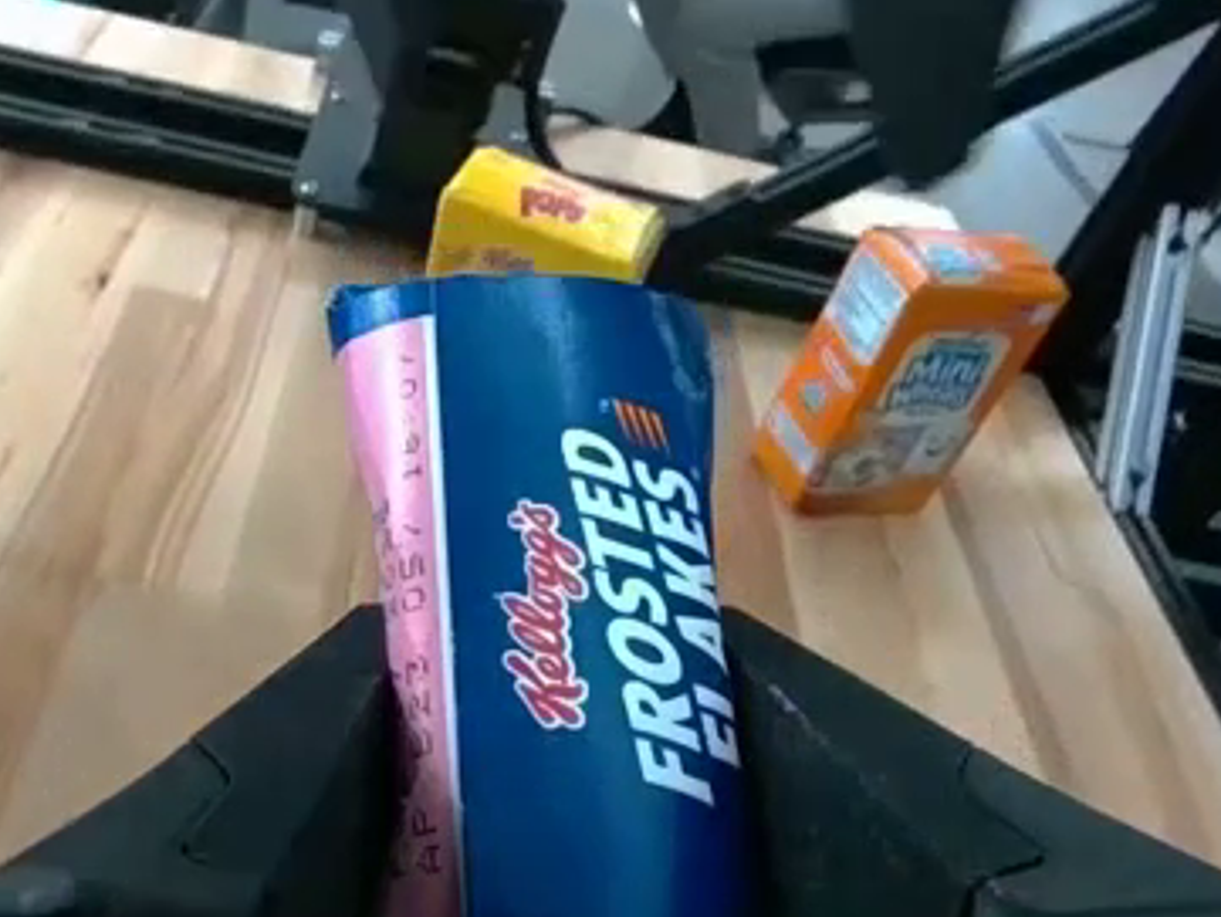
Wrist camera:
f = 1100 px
* **the orange box seen at (945,302) - width (millimetres):** 82
* **the orange box seen at (945,302) len (millimetres):** 131
* **the orange box seen at (945,302) z distance from camera (millimetres):** 413
